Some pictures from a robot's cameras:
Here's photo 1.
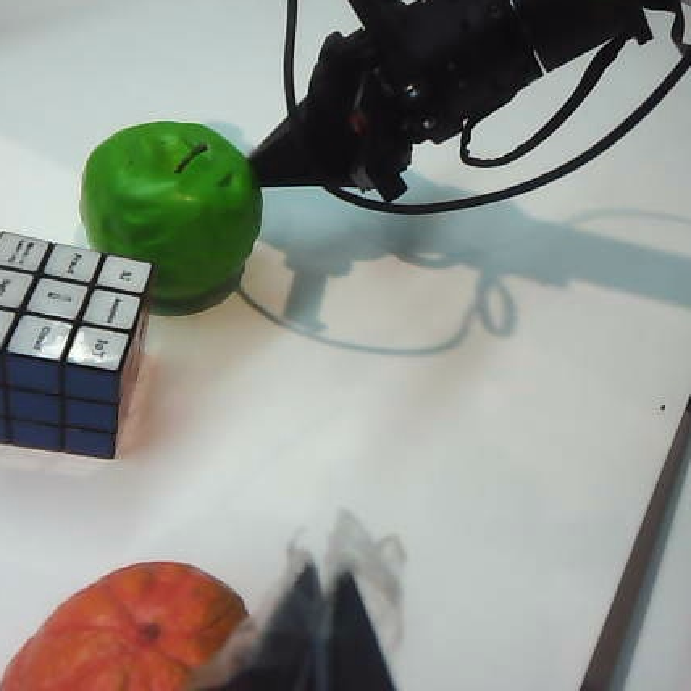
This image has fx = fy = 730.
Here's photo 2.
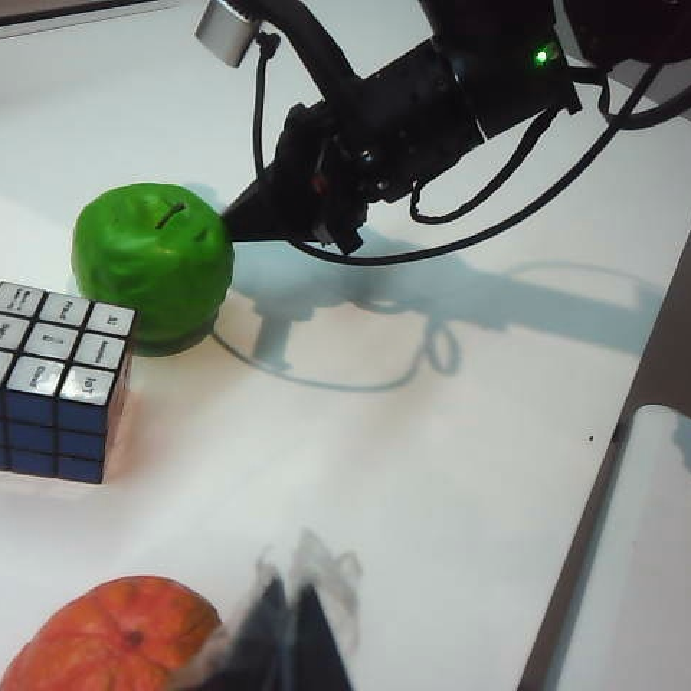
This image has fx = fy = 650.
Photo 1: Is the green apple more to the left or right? Left
